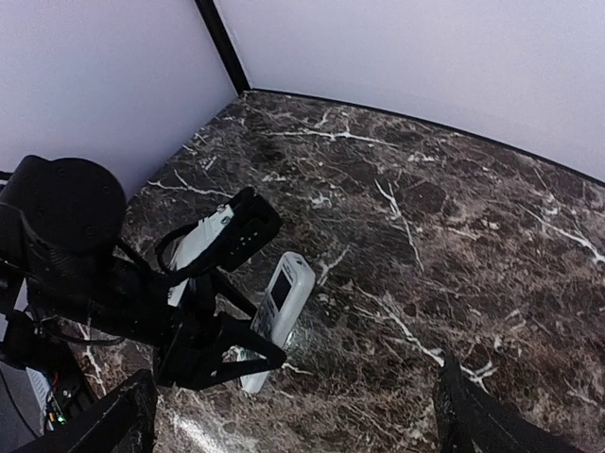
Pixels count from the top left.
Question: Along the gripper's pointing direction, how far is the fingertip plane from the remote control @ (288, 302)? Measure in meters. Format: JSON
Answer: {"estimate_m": 0.147}

